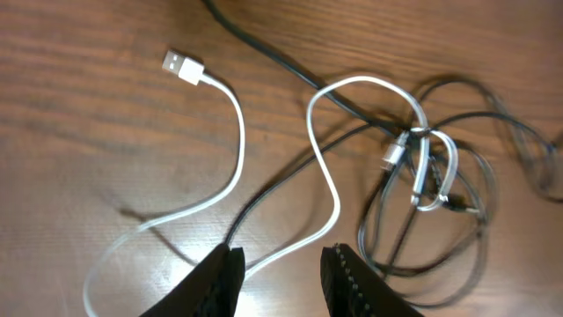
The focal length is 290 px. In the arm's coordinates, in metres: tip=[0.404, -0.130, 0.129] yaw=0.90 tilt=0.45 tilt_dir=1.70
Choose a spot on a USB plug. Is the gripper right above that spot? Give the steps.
USB plug: pixel (183, 67)
Spot straight below the gripper: (226, 178)
Error right in the image ≈ -0.029 m
Error up in the image ≈ 0.082 m
Image right, in the arm's axes = (cos(yaw), sin(yaw)) = (cos(0.90), sin(0.90)) = (0.622, 0.783)
Image up, in the arm's axes = (-sin(yaw), cos(yaw)) = (-0.783, 0.622)
Move = error right × image right + error up × image up = -0.029 × (0.622, 0.783) + 0.082 × (-0.783, 0.622) = (-0.082, 0.028) m
Goal = tip + move = (0.404, -0.130) + (-0.082, 0.028) = (0.322, -0.102) m
Length of the move = √((-0.082)² + 0.028²) = 0.087 m
Lined up (within 0.02 m)? 0.087 ≥ 0.02, so no
